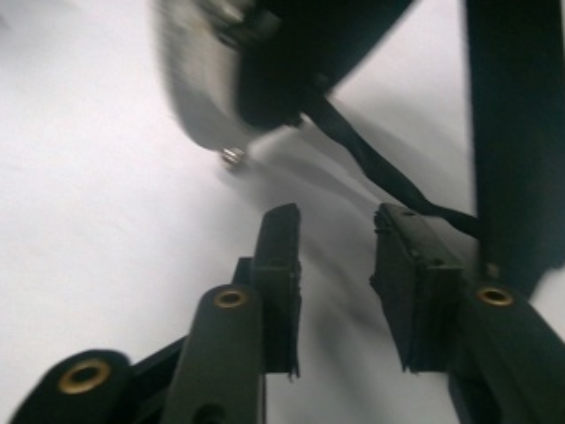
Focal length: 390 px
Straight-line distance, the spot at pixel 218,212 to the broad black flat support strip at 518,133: 10 centimeters.
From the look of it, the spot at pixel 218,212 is 15 centimeters from the camera.
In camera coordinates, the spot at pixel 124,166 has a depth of 16 centimeters.
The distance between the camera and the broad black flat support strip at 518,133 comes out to 10 centimeters.
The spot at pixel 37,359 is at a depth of 12 centimeters.
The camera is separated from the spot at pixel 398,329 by 8 centimeters.
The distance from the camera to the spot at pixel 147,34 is 22 centimeters.
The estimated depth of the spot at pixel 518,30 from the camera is 9 centimeters.
